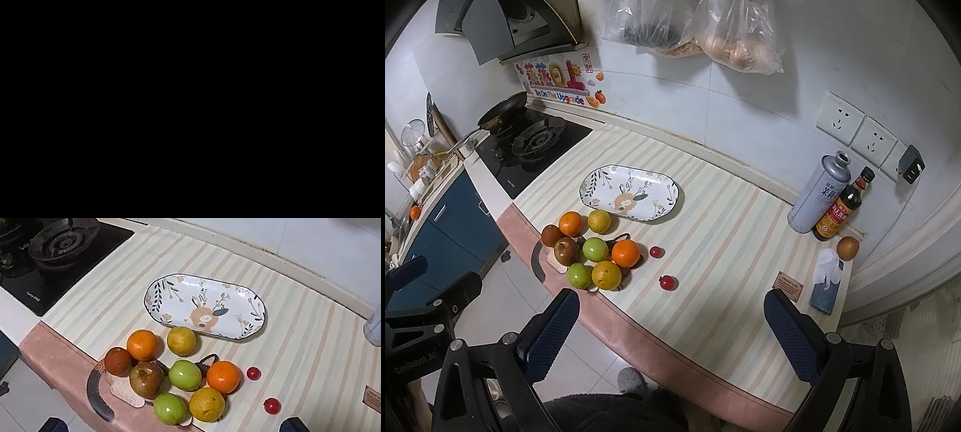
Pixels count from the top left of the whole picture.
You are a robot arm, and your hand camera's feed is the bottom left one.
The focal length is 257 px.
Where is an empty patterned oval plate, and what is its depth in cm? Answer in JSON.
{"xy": [204, 306], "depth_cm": 59.4}
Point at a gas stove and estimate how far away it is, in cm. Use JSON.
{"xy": [45, 258], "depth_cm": 68.1}
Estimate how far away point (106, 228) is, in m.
0.794
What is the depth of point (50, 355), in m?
0.550
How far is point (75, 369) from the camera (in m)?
0.530
